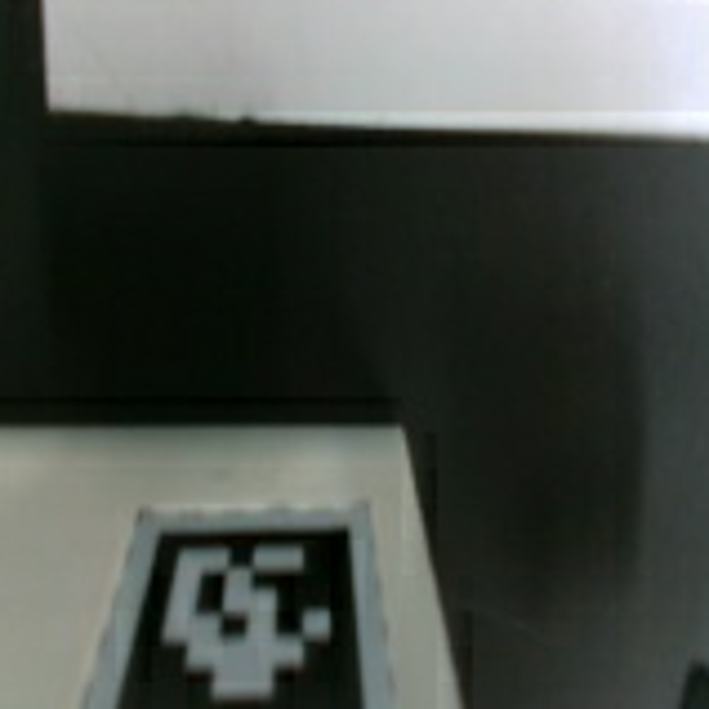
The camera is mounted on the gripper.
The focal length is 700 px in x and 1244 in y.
1. Is the spot at <546, 153> at less than 0.05 meters from the camera? Write 1 for yes and 0 for no.
0
2. Work out how far the spot at <532, 523> is from the camera's viewpoint. Give it in meters. Roughly is fine. Just the number.
0.10
3. Are the camera and the spot at <238, 131> separated by more than 0.04 meters? Write 1 for yes and 0 for no.
1
4. How far is the spot at <532, 523> located from the spot at <238, 131> (meters)? Roughly is fine. Just the number.
0.05
